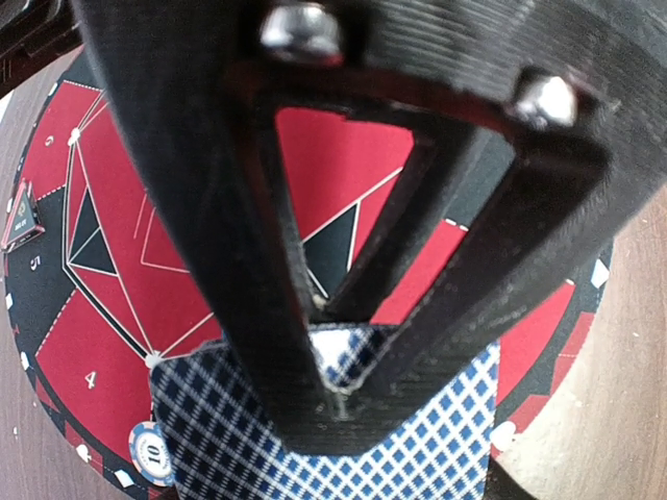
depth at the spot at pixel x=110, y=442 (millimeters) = 171
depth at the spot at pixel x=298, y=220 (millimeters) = 176
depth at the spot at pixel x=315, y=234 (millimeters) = 174
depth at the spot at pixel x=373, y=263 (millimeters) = 86
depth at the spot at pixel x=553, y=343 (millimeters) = 146
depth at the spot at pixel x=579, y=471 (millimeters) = 132
